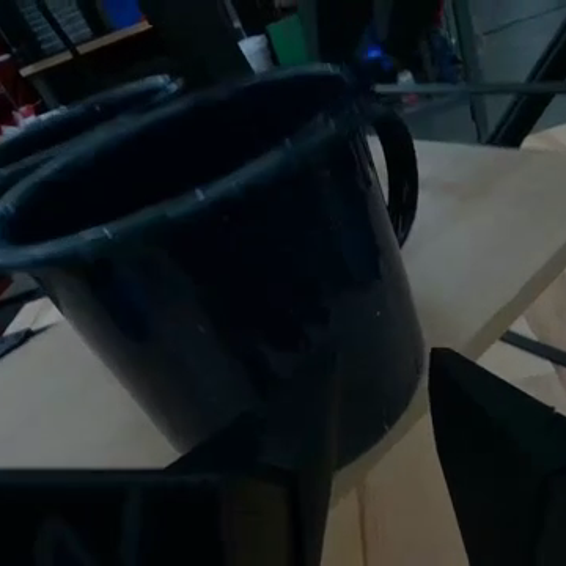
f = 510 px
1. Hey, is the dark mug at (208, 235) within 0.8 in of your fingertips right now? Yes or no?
No
